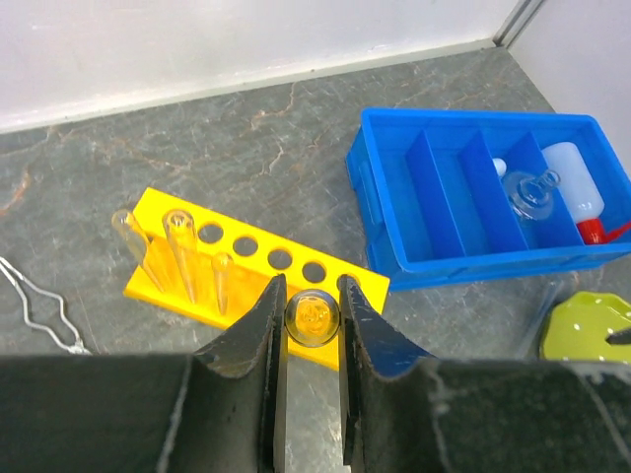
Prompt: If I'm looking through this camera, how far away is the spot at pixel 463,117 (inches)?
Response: 18.4 inches.

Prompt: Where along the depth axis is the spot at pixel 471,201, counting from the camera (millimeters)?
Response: 520 millimeters.

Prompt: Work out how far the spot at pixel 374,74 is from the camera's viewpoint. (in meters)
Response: 0.590 meters.

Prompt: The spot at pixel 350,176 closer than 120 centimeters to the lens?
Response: Yep.

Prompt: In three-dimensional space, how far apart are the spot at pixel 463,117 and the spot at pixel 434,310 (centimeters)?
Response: 23.6 centimeters.

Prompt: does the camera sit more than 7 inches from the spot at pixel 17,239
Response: Yep.

